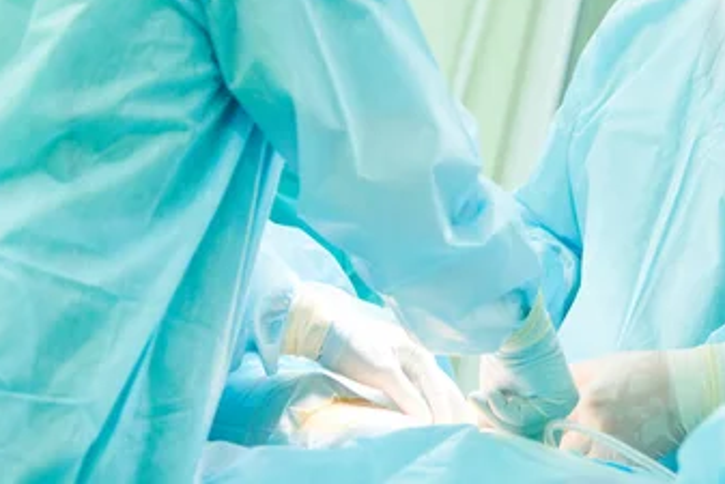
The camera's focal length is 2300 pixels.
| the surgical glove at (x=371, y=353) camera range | 220.3 centimeters |
